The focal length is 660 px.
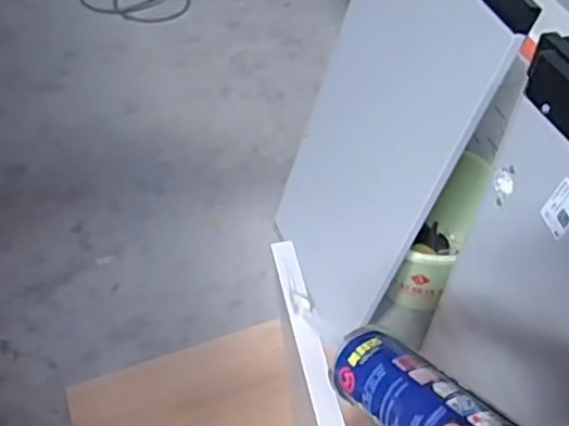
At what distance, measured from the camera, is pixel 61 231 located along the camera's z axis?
1554 mm

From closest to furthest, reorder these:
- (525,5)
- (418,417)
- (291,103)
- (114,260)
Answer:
(418,417) → (525,5) → (114,260) → (291,103)

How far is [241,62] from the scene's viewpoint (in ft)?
6.62

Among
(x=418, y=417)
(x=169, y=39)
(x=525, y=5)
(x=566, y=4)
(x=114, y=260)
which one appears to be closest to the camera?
(x=418, y=417)

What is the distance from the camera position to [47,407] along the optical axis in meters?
1.23

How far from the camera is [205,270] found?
1.45 metres

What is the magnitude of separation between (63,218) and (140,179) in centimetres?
20.0

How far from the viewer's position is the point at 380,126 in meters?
1.13

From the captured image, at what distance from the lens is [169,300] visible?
1.40m

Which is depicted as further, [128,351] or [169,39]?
[169,39]

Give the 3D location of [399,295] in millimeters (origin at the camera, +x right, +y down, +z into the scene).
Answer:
(231, 166, 1301)

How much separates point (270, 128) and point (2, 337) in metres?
0.82

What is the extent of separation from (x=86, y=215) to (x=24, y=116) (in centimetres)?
45.0

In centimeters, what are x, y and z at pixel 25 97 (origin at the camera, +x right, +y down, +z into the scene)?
(-68.5, -29.9, 195.7)

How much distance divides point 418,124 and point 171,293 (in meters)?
0.66

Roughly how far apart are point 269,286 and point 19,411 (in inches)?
20.26

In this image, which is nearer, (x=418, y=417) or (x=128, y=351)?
(x=418, y=417)

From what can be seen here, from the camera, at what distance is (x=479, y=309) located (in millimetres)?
864

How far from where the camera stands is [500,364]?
0.83m

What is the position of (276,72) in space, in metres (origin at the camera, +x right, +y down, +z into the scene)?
(-0.013, -0.392, 1.983)

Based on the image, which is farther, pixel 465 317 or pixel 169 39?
pixel 169 39

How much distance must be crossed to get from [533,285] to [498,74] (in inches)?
11.98

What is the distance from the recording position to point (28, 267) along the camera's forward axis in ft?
4.86
